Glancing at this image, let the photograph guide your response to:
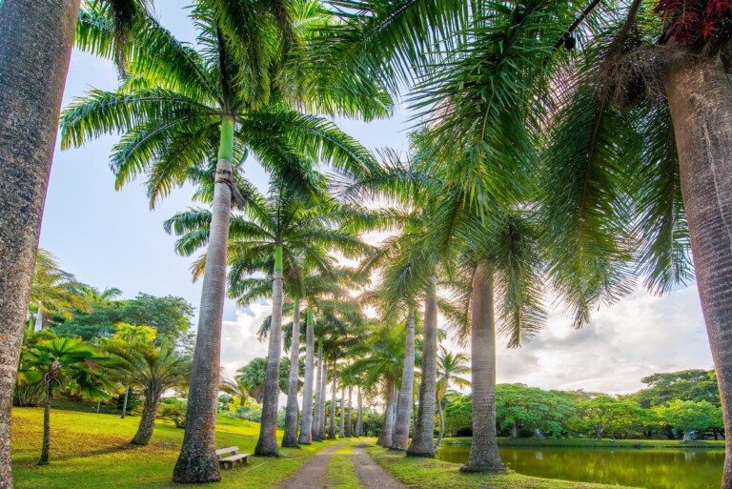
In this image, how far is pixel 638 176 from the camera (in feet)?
18.2

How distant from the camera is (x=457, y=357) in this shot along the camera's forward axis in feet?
111

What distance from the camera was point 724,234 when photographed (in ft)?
10.4

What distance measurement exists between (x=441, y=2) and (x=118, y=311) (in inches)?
1653

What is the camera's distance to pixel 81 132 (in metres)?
10.5

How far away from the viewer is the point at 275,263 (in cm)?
1814

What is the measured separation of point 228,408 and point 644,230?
58.0 m

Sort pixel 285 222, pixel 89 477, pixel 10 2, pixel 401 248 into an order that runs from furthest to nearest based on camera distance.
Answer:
1. pixel 285 222
2. pixel 401 248
3. pixel 89 477
4. pixel 10 2

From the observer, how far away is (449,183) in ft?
12.5

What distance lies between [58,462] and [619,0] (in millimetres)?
13405

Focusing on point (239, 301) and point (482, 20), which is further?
point (239, 301)

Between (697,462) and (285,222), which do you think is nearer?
(285,222)

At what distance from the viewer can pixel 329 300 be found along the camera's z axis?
27750 millimetres

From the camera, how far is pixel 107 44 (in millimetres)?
8914

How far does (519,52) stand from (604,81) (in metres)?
1.78

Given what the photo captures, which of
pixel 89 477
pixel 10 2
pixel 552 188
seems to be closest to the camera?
pixel 10 2

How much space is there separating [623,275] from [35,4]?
8.23 metres

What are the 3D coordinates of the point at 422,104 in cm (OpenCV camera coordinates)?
(45, -110, 326)

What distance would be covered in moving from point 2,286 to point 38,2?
6.76ft

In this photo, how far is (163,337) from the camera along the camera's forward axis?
49.7 feet

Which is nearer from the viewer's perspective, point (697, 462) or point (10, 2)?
point (10, 2)

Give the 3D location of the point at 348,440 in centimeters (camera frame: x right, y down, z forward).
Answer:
(-174, 1937, 4081)

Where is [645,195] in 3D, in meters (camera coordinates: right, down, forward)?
(3.72, -0.65, 5.50)
